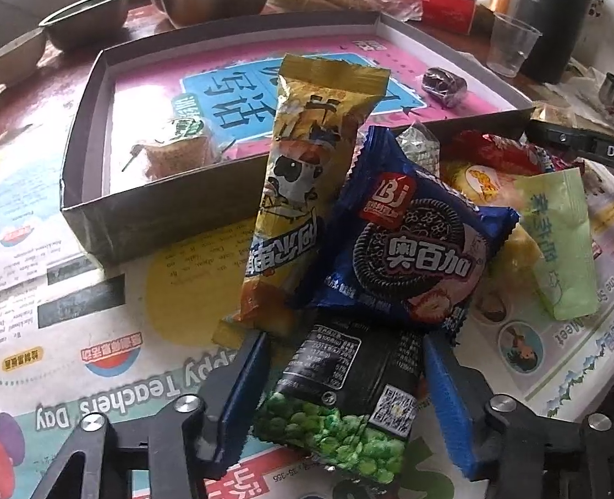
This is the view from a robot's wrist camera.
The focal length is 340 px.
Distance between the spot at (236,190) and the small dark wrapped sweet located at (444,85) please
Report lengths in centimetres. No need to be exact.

About 18cm

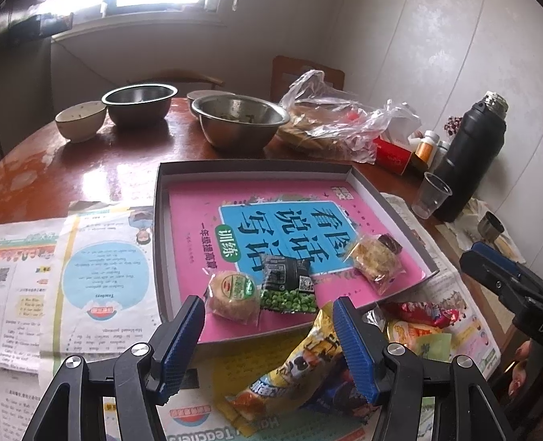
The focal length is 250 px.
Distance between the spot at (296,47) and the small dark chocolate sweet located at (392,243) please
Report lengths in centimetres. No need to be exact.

About 138cm

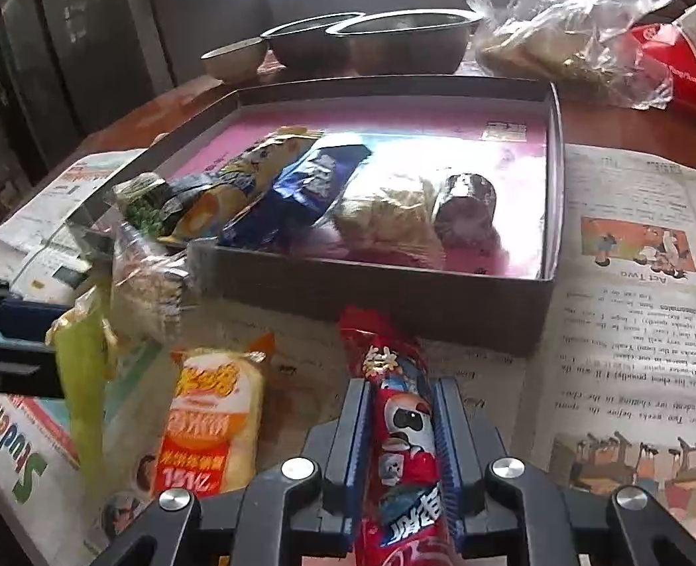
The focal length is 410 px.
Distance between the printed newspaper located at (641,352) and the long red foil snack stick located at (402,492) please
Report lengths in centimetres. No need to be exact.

About 11cm

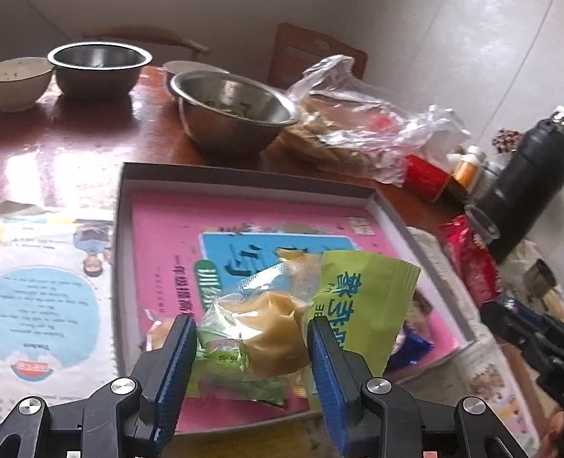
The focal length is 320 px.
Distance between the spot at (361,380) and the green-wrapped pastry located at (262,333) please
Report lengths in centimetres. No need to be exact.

About 4cm

